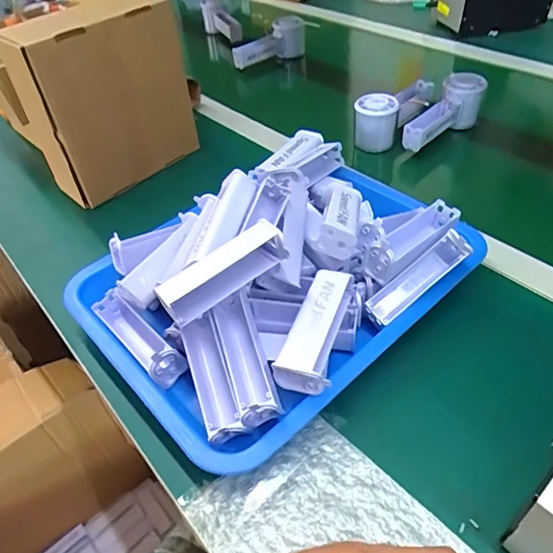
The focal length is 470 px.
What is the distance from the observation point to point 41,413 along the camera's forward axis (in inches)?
29.26

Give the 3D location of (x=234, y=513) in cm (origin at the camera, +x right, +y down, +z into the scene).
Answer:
(-2.8, 15.8, 31.5)

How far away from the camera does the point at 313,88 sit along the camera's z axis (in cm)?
103.4

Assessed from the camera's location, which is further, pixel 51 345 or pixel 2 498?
pixel 51 345

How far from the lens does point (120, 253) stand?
1.488ft

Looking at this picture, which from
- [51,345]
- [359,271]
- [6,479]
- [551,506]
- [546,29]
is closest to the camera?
[551,506]

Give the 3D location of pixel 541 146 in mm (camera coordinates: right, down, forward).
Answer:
(760, -373, 1357)

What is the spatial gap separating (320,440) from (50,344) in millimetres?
1102

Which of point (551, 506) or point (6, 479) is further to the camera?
point (6, 479)

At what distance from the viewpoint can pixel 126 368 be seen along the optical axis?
376 mm

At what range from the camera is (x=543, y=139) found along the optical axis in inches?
53.12

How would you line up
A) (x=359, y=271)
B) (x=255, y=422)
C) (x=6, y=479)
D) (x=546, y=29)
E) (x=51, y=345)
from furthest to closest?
(x=51, y=345) → (x=546, y=29) → (x=6, y=479) → (x=359, y=271) → (x=255, y=422)

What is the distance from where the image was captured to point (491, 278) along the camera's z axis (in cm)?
41.2

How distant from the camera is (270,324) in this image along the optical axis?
1.295 feet

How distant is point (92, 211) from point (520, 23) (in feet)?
2.973

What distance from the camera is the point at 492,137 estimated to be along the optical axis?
1344mm

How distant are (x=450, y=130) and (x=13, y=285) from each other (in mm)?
1012

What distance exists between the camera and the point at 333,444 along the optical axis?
34.3cm

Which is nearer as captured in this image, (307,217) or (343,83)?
(307,217)

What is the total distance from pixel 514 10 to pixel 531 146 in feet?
1.728

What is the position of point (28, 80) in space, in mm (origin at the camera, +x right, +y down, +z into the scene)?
(-303, -240, 578)

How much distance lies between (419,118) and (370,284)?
32.4cm

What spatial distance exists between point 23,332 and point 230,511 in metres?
1.077
